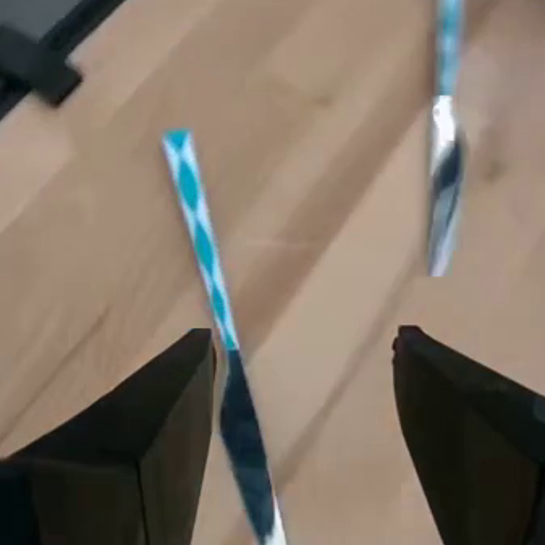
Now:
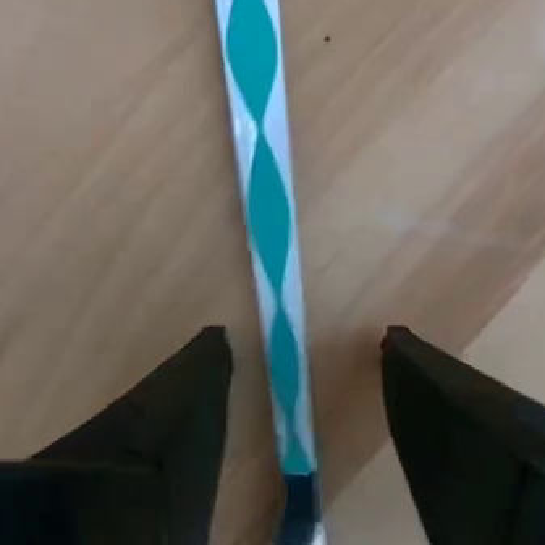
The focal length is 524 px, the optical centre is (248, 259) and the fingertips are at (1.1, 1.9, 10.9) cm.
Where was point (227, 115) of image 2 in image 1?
[181, 215]
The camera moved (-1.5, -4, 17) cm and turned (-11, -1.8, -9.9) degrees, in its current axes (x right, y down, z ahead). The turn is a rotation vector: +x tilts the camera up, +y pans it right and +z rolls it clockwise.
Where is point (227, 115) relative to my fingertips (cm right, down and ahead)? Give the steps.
In image 1: (181, 215)
Lens distortion: too large to triangulate
Depth ≈ 10.3 cm
Right of the camera = (x − centre x) × depth / focal length = (227 − 248) × 10.3 / 524 = -0.4 cm
Down from the camera = (y − centre y) × depth / focal length = (115 − 259) × 10.3 / 524 = -2.8 cm
From the fingertips = (right, down, depth) − fingertips = (-0.4, -2.8, 10.3) − (1.1, 1.9, 10.9) = (-1.5, -4.7, -0.6) cm
Between the fingers? no
